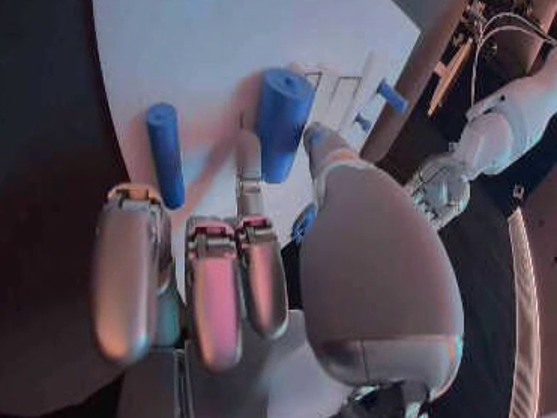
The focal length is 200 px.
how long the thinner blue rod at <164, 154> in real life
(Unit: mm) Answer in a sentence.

The physical length of the thinner blue rod at <164, 154> comes to roughly 49 mm.

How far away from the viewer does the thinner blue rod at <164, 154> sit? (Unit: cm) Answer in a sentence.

The camera sees the thinner blue rod at <164, 154> at a depth of 8.5 cm.

